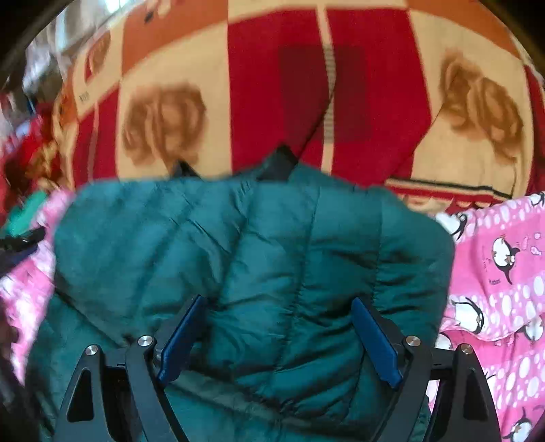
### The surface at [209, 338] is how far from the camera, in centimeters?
11.4 cm

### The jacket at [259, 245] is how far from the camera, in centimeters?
14.1 cm

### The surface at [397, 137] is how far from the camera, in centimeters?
19.5 cm

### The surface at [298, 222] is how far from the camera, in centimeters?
14.6 cm

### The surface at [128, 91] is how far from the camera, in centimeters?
24.4 cm

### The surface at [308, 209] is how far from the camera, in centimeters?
15.1 cm

